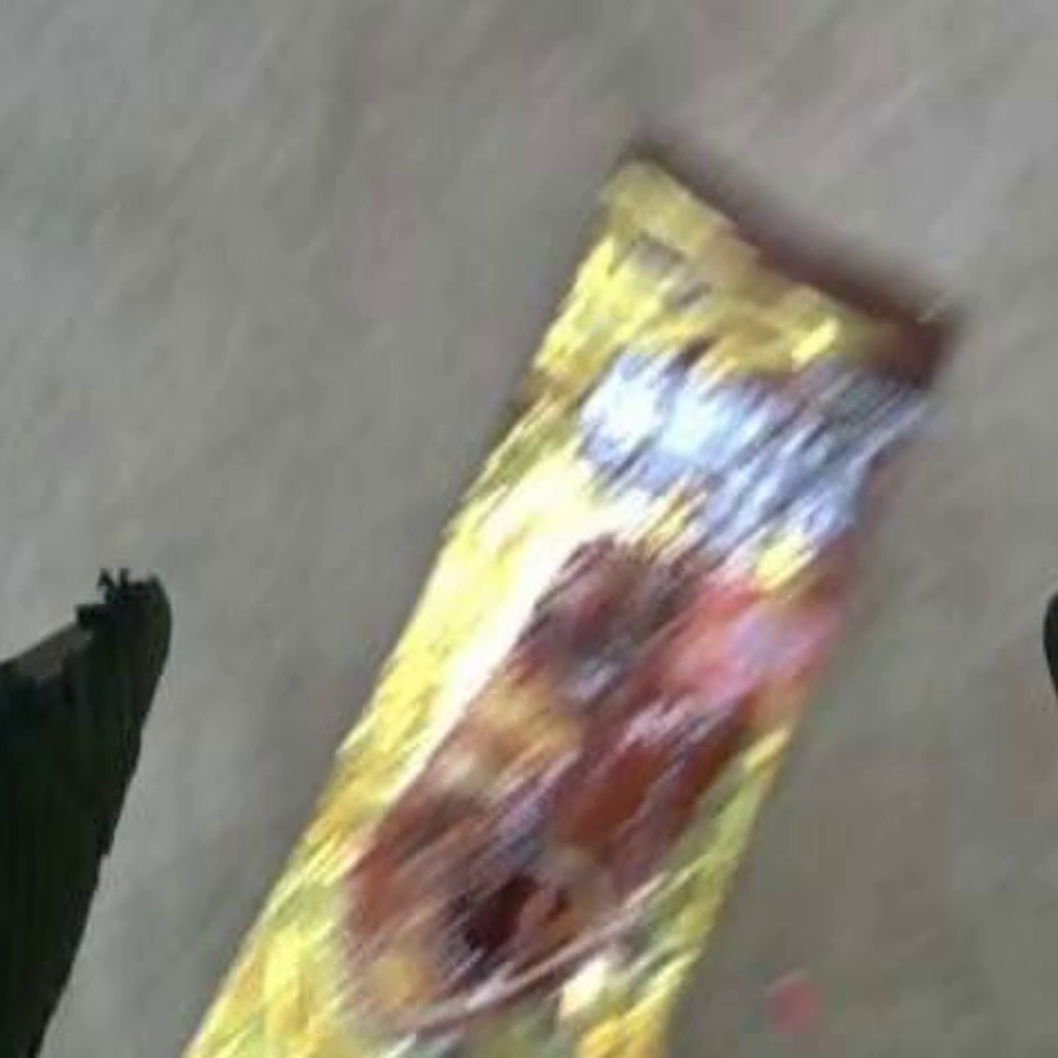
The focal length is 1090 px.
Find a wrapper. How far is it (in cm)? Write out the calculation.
Position in the image: (546, 871)
Edge pixels: (339, 747), (709, 933)
Apparent size = sqrt((709 - 339)^2 + (933 - 747)^2) = 414 px
Actual size ≈ 7.5 cm
Distance = focal length * actual size / apparent size = 1090 * 7.5 / 414 = 19.7 cm
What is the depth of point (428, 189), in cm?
24.0
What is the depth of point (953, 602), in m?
0.215
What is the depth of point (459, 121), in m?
0.242
